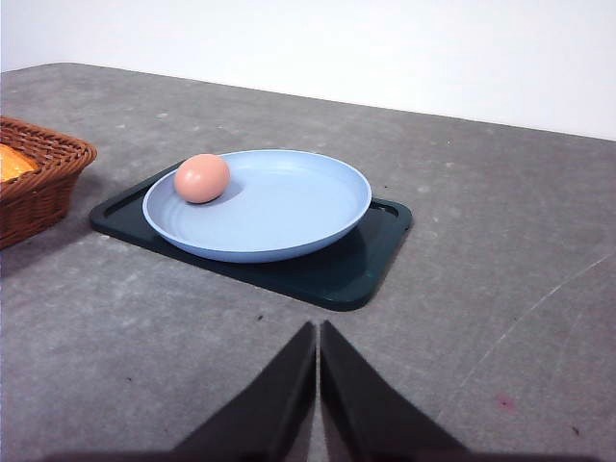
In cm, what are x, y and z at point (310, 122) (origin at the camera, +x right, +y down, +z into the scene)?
(-0.9, -16.4, 66.7)

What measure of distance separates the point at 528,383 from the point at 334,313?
5.07 inches

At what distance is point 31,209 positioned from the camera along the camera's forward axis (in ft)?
1.170

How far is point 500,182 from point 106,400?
1.477 ft

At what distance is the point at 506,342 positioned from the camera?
0.293m

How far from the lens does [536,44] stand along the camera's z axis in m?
0.628

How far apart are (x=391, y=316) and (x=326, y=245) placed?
0.090 m

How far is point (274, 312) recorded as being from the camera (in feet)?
1.013

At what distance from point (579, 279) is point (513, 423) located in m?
0.169

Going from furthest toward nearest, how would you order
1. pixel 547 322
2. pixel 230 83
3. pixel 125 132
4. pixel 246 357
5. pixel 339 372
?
pixel 230 83
pixel 125 132
pixel 547 322
pixel 246 357
pixel 339 372

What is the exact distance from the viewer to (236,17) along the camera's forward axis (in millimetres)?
774

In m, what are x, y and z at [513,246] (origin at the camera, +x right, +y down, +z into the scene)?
(0.177, 0.015, 0.392)

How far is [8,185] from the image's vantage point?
1.054 ft

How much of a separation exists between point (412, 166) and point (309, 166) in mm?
144

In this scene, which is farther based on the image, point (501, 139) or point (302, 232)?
point (501, 139)

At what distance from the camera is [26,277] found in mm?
330

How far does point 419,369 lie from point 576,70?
1.853 ft

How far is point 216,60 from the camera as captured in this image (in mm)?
826

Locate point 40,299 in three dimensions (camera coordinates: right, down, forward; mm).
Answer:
(-196, 50, 311)

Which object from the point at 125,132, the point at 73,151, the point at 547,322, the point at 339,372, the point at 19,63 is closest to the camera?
the point at 339,372

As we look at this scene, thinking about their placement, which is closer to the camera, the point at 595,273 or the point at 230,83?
the point at 595,273

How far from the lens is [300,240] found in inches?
14.63

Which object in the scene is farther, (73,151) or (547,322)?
(73,151)
